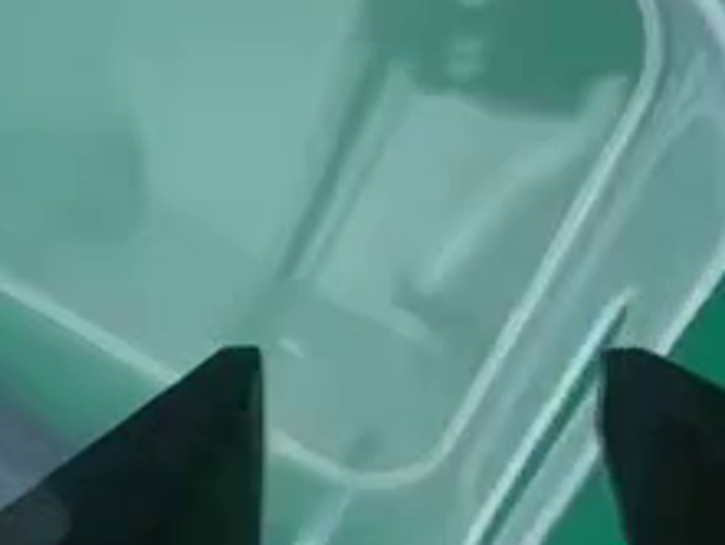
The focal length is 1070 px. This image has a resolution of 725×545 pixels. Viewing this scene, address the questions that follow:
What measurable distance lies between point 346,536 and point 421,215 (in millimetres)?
71

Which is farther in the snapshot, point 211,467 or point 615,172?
point 615,172

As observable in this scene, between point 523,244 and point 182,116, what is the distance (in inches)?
2.61

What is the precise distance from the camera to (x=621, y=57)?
166 millimetres

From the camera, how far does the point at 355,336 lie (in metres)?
0.199

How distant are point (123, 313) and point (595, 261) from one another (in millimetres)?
95

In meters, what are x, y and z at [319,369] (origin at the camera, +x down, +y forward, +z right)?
(0.018, 0.204, -0.008)

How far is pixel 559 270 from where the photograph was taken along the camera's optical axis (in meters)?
0.181

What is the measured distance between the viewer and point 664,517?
0.093 metres

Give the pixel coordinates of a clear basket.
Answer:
(178,152)

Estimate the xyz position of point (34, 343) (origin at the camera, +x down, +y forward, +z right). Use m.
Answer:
(0.015, 0.225, -0.070)

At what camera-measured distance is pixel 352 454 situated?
8.20 inches

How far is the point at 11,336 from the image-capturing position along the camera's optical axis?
22.7cm

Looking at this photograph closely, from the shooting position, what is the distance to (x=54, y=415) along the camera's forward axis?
0.230 m

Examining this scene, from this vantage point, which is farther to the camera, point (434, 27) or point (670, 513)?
point (434, 27)

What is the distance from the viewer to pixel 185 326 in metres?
0.211

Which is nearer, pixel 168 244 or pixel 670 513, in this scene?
pixel 670 513

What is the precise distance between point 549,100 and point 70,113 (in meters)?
0.091
